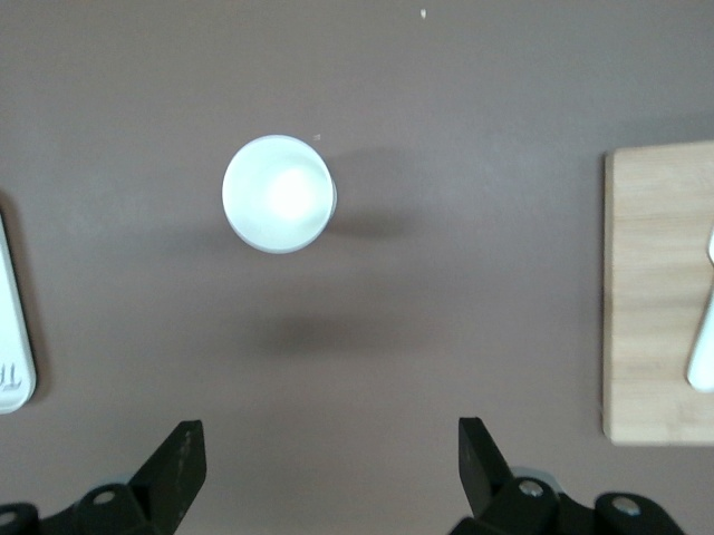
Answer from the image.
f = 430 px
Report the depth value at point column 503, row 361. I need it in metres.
0.364 metres

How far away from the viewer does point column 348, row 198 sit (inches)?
14.2 inches

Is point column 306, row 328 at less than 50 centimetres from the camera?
yes

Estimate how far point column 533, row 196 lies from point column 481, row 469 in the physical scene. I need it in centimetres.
27.3 centimetres

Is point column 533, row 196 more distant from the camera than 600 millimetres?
no

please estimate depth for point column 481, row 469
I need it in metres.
0.118 metres

